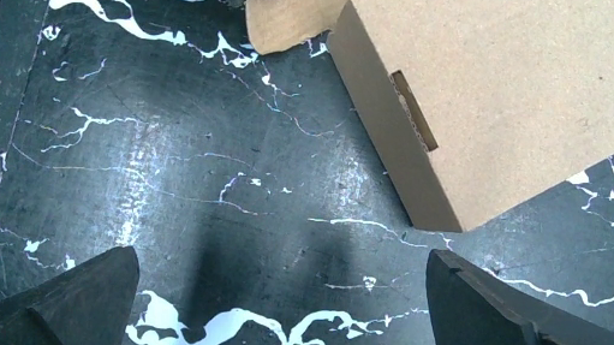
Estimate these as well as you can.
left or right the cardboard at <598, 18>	right
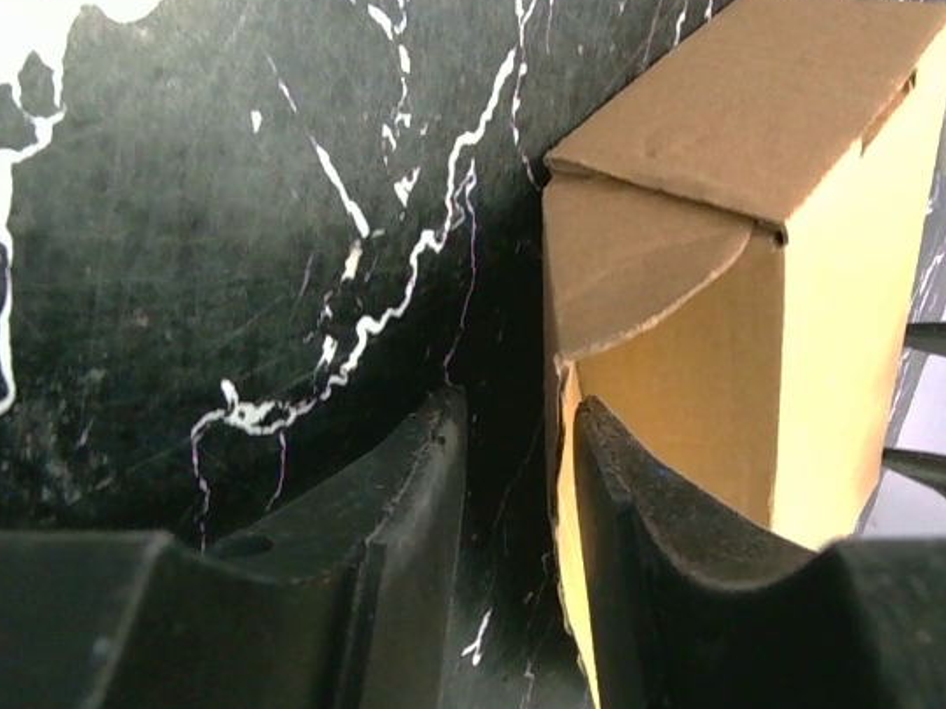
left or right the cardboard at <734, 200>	right
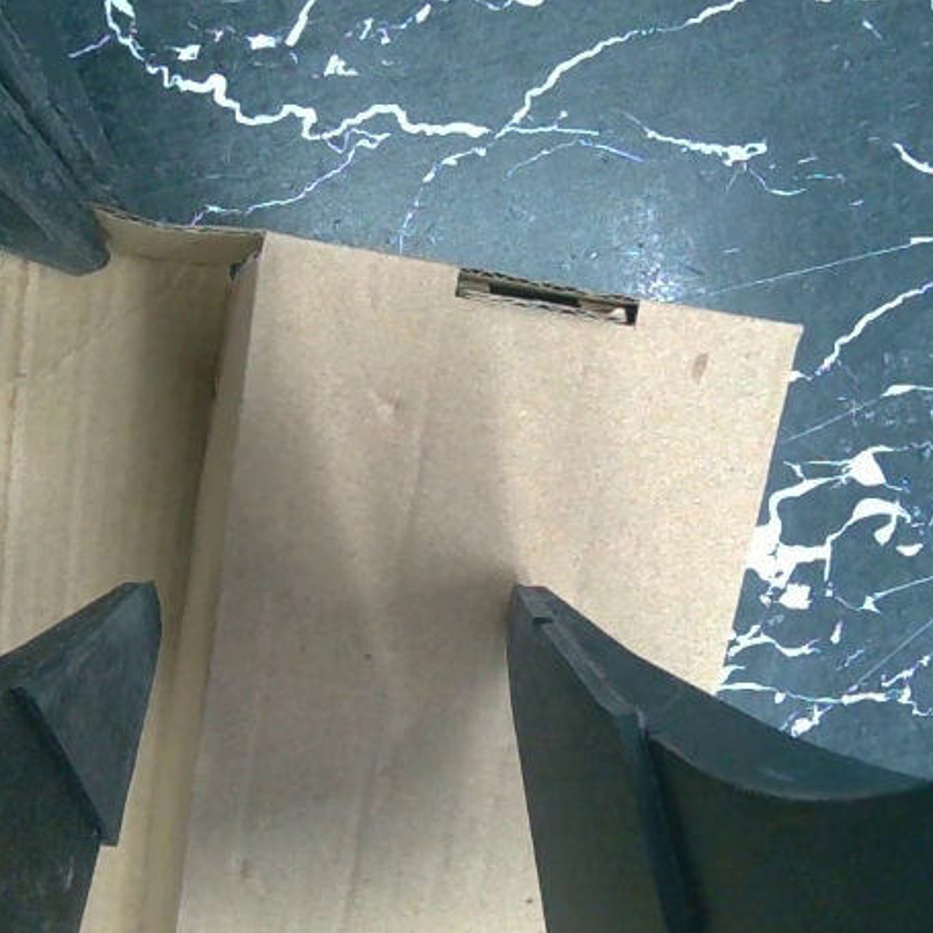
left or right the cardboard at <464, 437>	right
